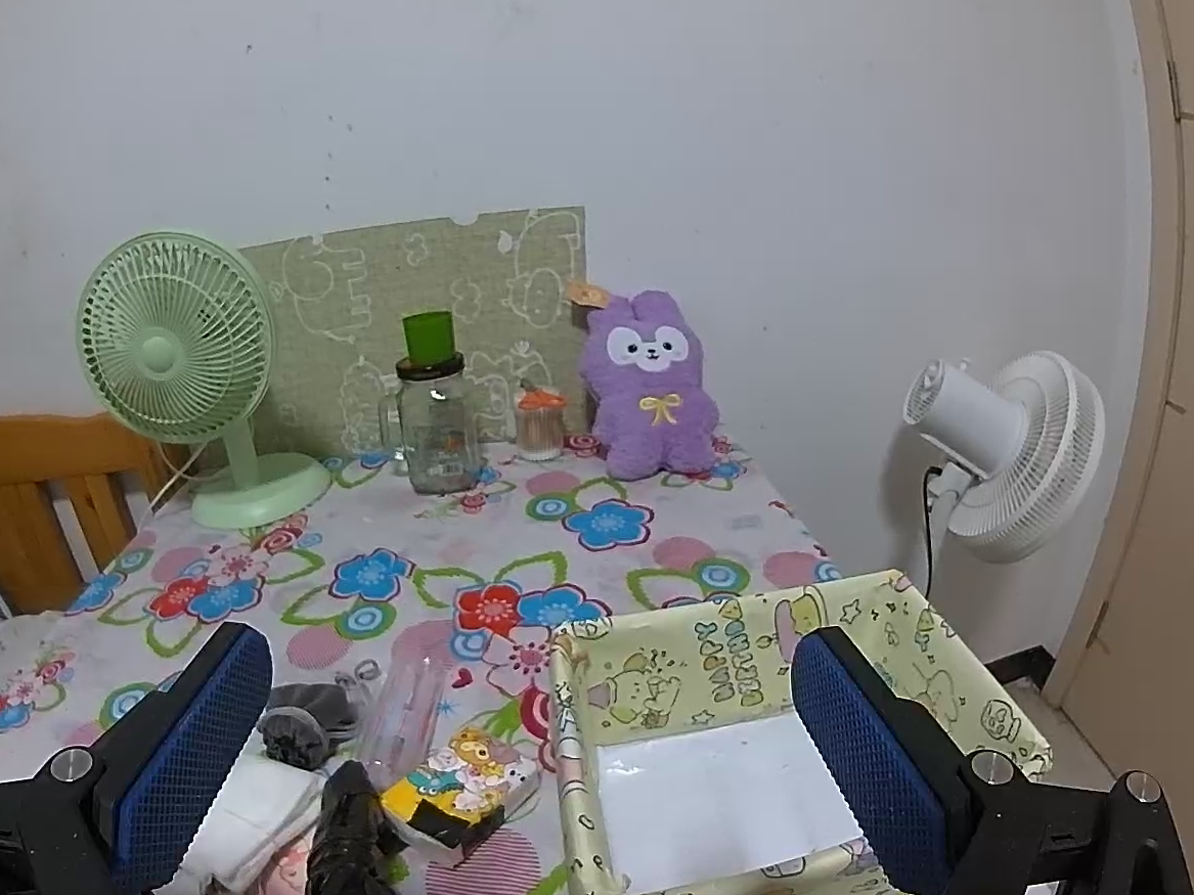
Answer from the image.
Which side edge of the image is the white floor fan not close to, left or right?
Left

Which of the white floor fan or the purple plush bunny could be slid right, as the camera sees it, without getting any closer to the other?
The white floor fan

